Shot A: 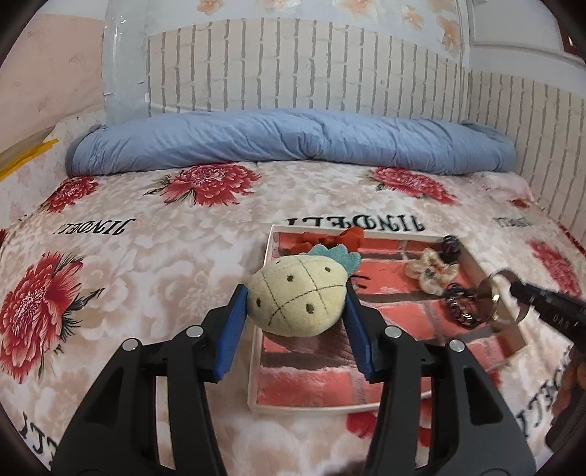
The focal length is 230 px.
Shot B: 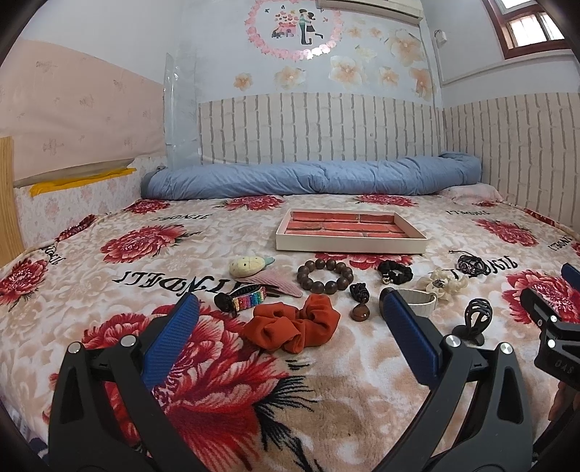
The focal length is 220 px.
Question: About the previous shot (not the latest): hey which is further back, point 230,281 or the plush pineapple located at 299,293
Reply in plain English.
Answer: Of point 230,281 and the plush pineapple located at 299,293, the one farther from the camera is point 230,281.

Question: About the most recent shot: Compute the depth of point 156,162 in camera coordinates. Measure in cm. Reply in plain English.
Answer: The z-distance from the camera to point 156,162 is 119.9 centimetres.

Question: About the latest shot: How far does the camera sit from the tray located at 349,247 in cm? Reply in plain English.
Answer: From the lens, the tray located at 349,247 is about 44.3 centimetres away.

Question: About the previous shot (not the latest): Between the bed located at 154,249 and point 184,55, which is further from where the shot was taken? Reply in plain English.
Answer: Comparing how far point 184,55 and the bed located at 154,249 are from the camera, the farther is point 184,55.

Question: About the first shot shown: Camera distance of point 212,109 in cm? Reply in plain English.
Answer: By my estimate, point 212,109 is 91.8 centimetres from the camera.

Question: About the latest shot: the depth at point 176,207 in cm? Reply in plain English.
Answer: Point 176,207 is at a depth of 96.6 centimetres.

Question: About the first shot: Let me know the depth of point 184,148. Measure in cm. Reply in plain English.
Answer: The distance between the lens and point 184,148 is 59.6 centimetres.

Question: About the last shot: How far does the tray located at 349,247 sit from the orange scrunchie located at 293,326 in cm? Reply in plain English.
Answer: Going straight from the orange scrunchie located at 293,326 to the tray located at 349,247 covers 27.4 centimetres.

